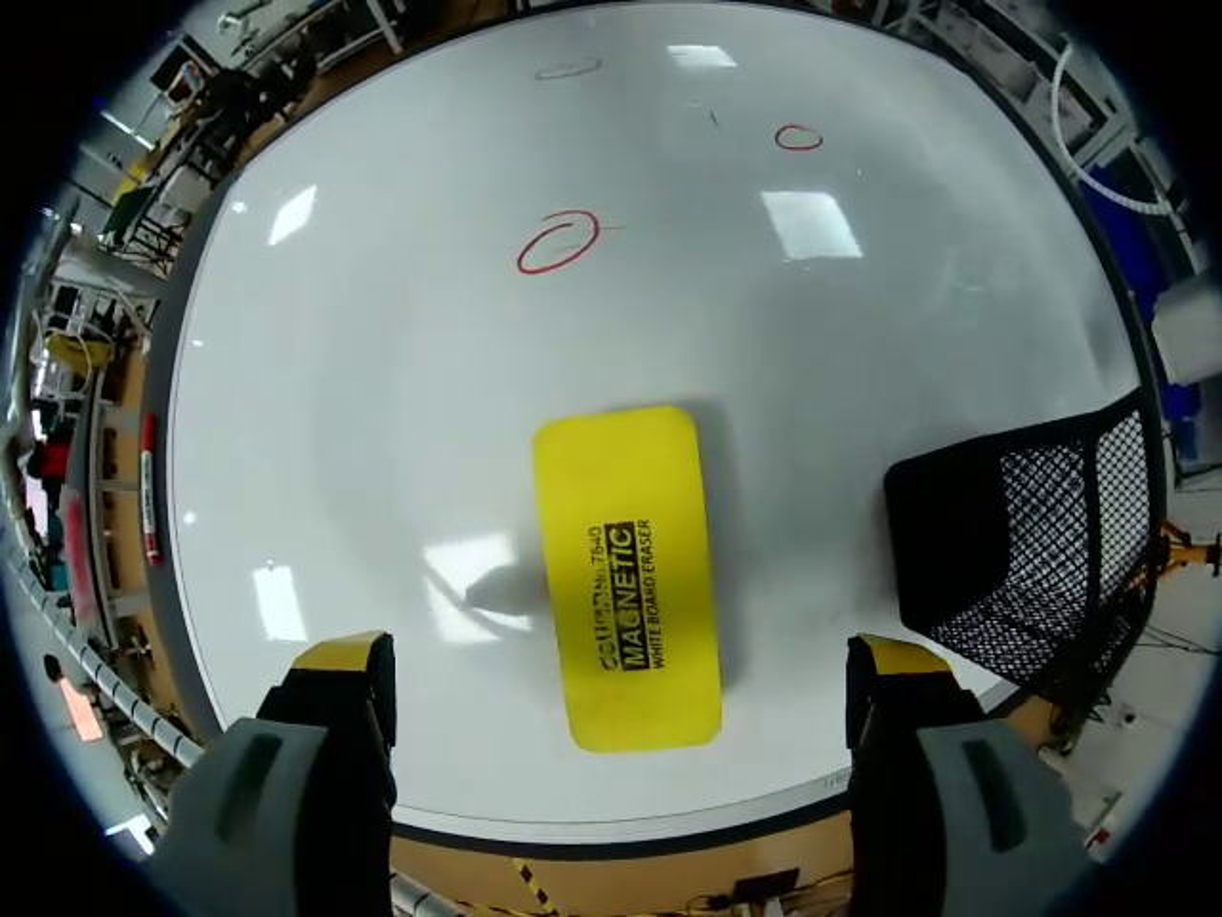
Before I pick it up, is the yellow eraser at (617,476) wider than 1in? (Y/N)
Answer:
Y
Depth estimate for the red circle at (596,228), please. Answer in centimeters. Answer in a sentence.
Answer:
The red circle at (596,228) is at a depth of 15.1cm.
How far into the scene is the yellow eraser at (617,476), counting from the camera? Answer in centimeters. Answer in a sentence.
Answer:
The distance between the lens and the yellow eraser at (617,476) is 11.6cm.
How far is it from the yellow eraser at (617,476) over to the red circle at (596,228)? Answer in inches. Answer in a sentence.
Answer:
The straight-line distance between the yellow eraser at (617,476) and the red circle at (596,228) is 4.4in.
